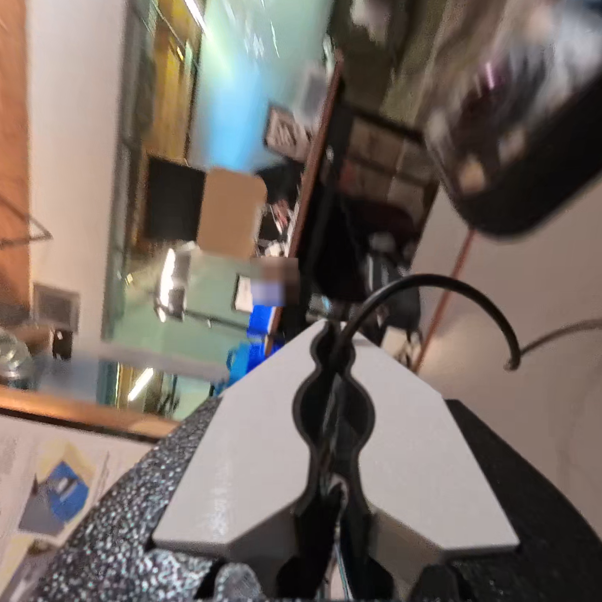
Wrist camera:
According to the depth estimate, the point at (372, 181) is 389 cm from the camera.
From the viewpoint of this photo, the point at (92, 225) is 385 cm away.
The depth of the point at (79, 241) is 388 cm.
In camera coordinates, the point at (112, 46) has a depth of 355 cm.
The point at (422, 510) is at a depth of 6 cm.
